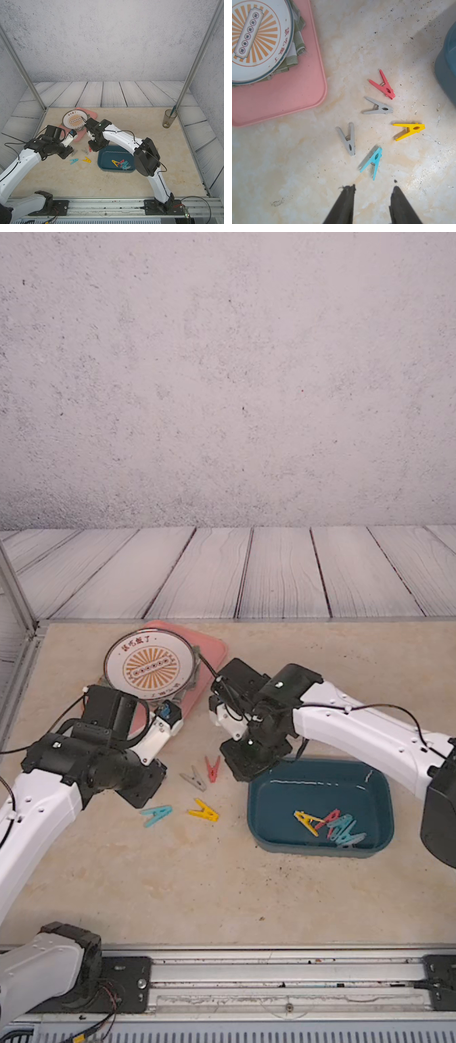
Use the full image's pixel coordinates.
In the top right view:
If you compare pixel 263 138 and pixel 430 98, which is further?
pixel 263 138

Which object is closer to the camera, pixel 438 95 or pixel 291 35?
pixel 438 95

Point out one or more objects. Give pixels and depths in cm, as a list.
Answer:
- red clothespin (383, 85): 22.8 cm

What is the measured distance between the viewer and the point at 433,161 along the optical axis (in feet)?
0.64

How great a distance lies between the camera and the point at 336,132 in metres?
0.25

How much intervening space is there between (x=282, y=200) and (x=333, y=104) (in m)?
0.20

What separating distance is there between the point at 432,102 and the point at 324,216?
0.933ft

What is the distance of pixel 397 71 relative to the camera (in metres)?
0.22

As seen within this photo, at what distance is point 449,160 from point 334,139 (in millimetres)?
211

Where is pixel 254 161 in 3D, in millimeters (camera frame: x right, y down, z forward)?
(-177, 95, 289)

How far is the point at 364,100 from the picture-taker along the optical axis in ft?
0.78

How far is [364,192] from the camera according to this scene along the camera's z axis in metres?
0.22

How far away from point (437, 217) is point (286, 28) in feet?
1.39

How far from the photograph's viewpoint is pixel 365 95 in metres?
0.24

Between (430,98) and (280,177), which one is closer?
(430,98)

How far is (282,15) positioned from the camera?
272 millimetres

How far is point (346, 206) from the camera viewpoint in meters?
0.07

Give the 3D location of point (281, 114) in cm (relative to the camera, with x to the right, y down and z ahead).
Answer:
(-11.9, 0.6, 27.4)
